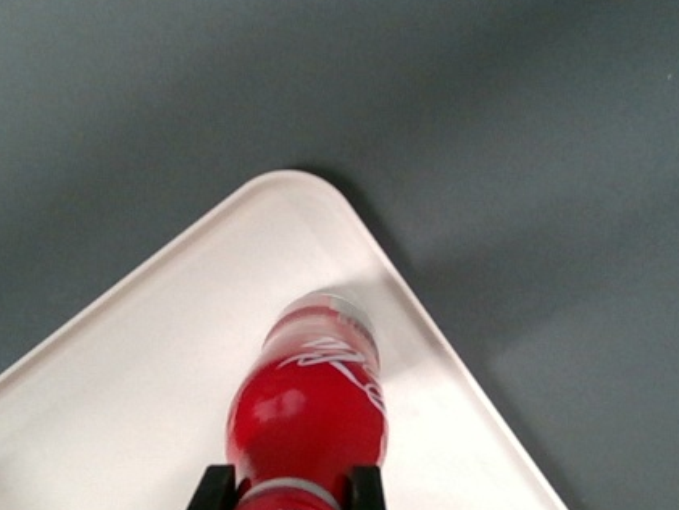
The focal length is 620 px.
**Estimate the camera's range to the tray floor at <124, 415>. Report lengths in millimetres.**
about 306 mm

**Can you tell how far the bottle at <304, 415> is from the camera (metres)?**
about 0.159 m

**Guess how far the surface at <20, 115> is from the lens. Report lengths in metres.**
about 0.297 m

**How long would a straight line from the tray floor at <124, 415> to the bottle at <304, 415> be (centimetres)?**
about 18.1 cm

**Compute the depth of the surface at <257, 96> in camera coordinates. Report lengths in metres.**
about 0.291 m

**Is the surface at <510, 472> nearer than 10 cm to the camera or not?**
no

